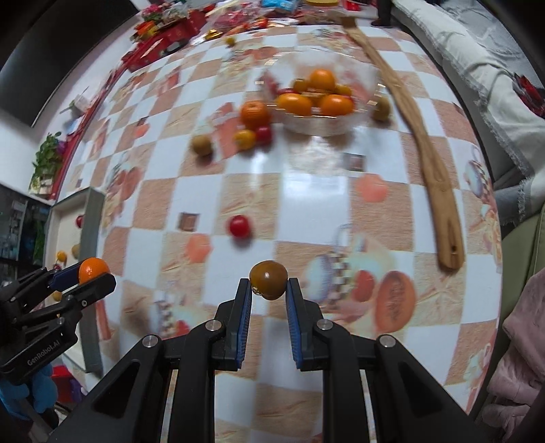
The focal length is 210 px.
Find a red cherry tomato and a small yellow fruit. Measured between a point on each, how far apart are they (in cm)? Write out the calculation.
Red cherry tomato: pixel (239, 225), depth ~ 17.8 cm
Small yellow fruit: pixel (244, 138), depth ~ 19.5 cm
Difference across the image ~ 8.8 cm
Depth difference = 19.5 - 17.8 = 1.7 cm
Straight-line distance = sqrt(difference across the image**2 + depth difference**2) = sqrt(8.8**2 + 1.7**2) = 9.0 cm
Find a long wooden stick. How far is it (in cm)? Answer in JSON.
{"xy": [426, 150], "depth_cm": 15.7}
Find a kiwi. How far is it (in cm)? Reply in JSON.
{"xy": [202, 144], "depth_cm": 20.6}
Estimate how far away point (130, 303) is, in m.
0.207
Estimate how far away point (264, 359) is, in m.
0.162
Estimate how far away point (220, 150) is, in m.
0.222
